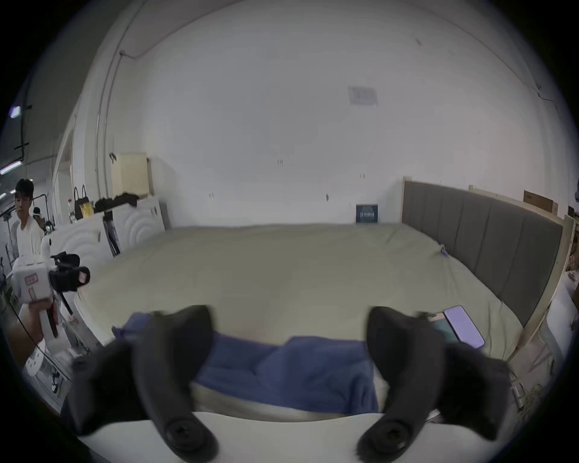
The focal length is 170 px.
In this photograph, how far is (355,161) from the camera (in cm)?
112.3

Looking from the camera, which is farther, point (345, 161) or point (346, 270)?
point (345, 161)

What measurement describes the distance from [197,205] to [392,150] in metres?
1.713

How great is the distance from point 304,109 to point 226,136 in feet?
2.127

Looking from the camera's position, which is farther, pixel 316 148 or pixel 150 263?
pixel 316 148

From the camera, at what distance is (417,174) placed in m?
1.058

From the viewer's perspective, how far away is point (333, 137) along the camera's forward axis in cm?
109.2

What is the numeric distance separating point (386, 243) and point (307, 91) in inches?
46.68

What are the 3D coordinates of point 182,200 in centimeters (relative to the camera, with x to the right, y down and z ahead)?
(-103.9, -30.7, 144.3)

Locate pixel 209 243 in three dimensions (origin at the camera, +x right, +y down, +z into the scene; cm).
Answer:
(-48.6, 6.9, 96.9)

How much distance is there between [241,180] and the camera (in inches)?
51.08

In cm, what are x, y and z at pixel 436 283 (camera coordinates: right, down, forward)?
(49.9, 17.5, 42.2)

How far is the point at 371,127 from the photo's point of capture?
1.019 m

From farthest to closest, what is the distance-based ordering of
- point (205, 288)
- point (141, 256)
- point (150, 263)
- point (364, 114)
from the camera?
point (364, 114) → point (141, 256) → point (150, 263) → point (205, 288)

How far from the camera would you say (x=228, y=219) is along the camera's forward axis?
55.94 inches

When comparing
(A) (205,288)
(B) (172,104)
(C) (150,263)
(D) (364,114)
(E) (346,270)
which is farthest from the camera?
(B) (172,104)

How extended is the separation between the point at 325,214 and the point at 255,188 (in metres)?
0.580

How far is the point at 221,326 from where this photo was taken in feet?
1.271

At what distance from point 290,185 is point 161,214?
132.0cm

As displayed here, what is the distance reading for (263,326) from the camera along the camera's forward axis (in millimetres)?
392

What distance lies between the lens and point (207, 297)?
496 mm

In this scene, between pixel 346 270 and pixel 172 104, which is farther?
pixel 172 104

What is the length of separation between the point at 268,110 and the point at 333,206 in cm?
89.4
